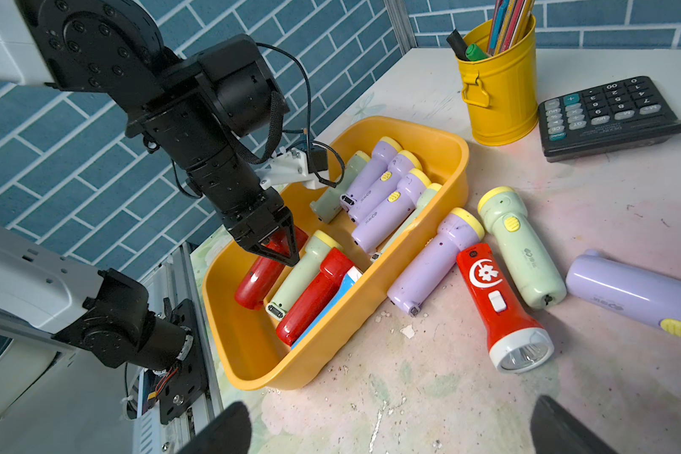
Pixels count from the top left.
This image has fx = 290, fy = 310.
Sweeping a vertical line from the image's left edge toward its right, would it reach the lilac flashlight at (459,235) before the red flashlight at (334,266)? no
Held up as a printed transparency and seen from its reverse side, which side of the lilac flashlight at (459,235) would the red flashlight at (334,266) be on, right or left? right
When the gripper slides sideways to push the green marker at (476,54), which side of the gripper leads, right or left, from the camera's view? right
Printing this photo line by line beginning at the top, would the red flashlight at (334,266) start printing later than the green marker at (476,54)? yes
